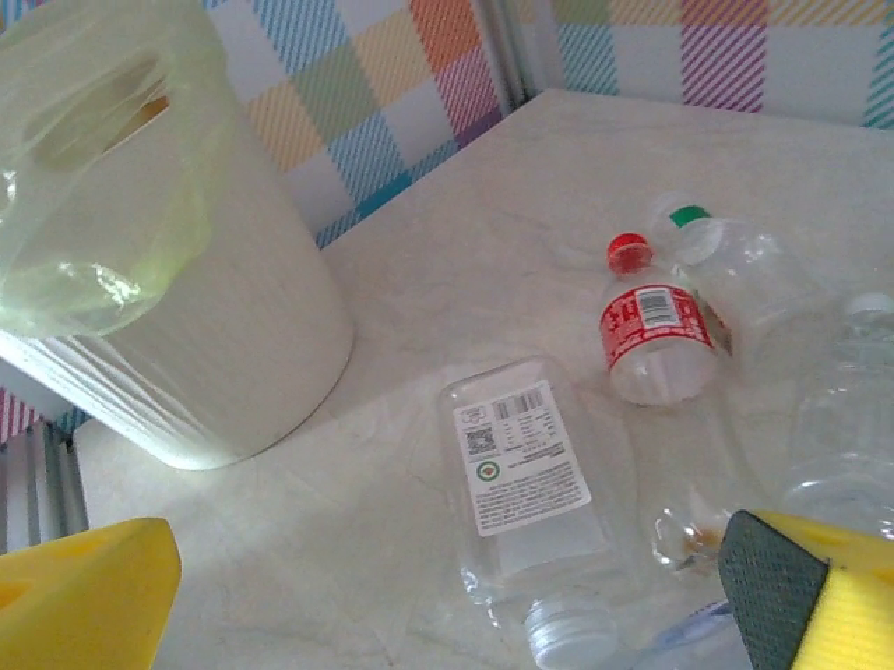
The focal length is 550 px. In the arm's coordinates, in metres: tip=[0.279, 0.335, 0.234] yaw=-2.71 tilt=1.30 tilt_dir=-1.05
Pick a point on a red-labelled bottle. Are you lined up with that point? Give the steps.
Red-labelled bottle: at (654, 327)
Going straight down, the gripper lands: below the picture
Offset right in the picture ≈ 0.076 m
Offset up in the picture ≈ 0.189 m
Picture right, in the arm's axes = (cos(yaw), sin(yaw)) = (cos(-2.71), sin(-2.71)) = (-0.908, -0.418)
Picture up, in the arm's axes = (-sin(yaw), cos(yaw)) = (0.418, -0.908)
Move = offset right × picture right + offset up × picture up = 0.076 × (-0.908, -0.418) + 0.189 × (0.418, -0.908) = (0.010, -0.203) m
Goal = tip + move = (0.279, 0.335) + (0.010, -0.203) = (0.289, 0.132) m
Length of the move = √(0.010² + (-0.203)²) = 0.203 m
Lined up (within 0.02 m)? 0.203 ≥ 0.02, so no
